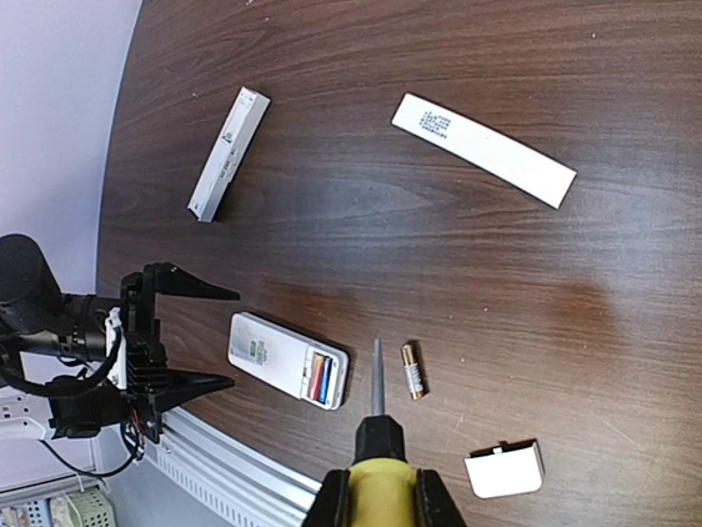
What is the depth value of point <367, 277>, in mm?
~350 millimetres
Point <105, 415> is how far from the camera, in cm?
~52.9 centimetres
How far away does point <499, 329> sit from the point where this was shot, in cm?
~28.7 centimetres
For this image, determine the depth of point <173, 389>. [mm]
~329 millimetres
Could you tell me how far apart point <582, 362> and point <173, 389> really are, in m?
~0.320 metres
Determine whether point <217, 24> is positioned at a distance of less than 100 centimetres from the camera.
Yes
